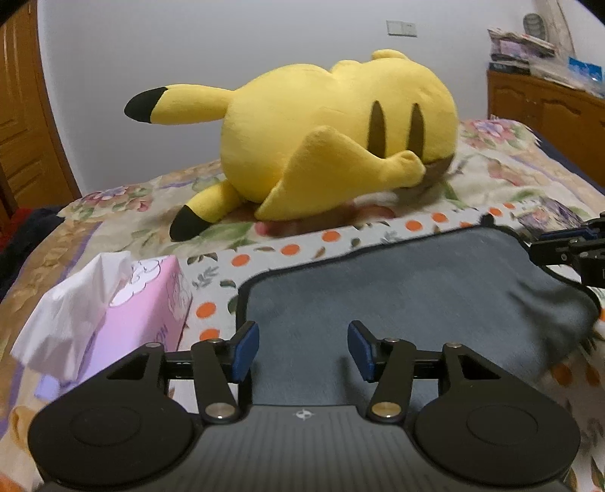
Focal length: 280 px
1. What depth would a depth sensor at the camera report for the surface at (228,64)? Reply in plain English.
Seen from the camera, the surface at (228,64) lies at a depth of 109.8 centimeters.
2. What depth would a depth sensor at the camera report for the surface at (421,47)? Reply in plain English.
Seen from the camera, the surface at (421,47) lies at a depth of 112.0 centimeters.
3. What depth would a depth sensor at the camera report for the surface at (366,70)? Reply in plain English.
Seen from the camera, the surface at (366,70) lies at a depth of 36.0 centimeters.
